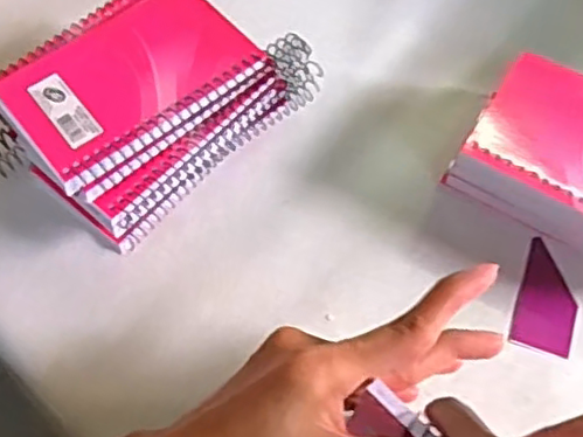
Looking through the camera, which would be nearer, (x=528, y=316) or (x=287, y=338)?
(x=287, y=338)

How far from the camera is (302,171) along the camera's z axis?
1.515ft

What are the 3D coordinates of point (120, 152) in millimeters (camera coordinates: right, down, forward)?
(-90, -35, 366)

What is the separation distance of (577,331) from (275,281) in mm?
165

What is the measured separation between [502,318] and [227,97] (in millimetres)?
195

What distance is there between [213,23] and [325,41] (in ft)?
0.401

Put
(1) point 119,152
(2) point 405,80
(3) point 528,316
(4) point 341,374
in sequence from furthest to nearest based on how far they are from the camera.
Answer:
(2) point 405,80
(3) point 528,316
(1) point 119,152
(4) point 341,374

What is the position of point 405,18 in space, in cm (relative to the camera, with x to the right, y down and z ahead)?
(7.8, -14.3, 53.1)

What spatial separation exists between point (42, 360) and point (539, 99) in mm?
311

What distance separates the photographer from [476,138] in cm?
41.1

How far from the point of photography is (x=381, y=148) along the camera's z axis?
0.477m

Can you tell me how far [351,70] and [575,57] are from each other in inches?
5.98

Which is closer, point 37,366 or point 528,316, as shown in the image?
point 37,366

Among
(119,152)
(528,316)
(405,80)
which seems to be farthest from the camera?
(405,80)

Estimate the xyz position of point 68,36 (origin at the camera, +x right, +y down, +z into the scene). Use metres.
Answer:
(-0.133, -0.108, 0.409)

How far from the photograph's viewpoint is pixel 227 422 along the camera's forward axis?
0.298m

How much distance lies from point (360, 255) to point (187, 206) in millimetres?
107

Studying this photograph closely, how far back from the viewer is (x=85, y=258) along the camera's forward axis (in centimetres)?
41.6

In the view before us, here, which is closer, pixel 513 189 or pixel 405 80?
pixel 513 189

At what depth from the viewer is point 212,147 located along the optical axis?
16.26 inches

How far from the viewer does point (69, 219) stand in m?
0.426

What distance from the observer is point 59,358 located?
387mm

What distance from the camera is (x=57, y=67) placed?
391 mm
